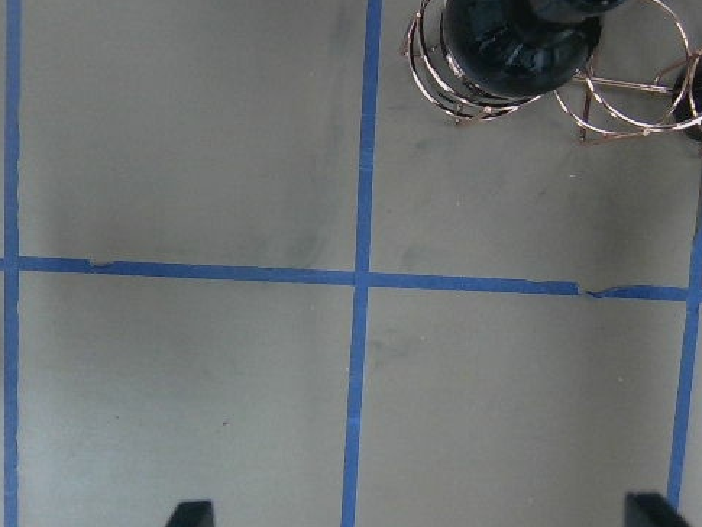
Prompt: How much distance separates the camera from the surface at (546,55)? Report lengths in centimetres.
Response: 28.7 centimetres

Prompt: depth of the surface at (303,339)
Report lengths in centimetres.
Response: 47.7 centimetres

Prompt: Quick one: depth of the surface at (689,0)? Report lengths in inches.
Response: 17.6 inches

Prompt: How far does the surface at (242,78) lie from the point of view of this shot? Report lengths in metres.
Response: 0.457 metres

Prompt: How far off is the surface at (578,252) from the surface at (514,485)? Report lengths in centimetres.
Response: 17.6 centimetres

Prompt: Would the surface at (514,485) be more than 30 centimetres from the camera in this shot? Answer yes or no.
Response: yes

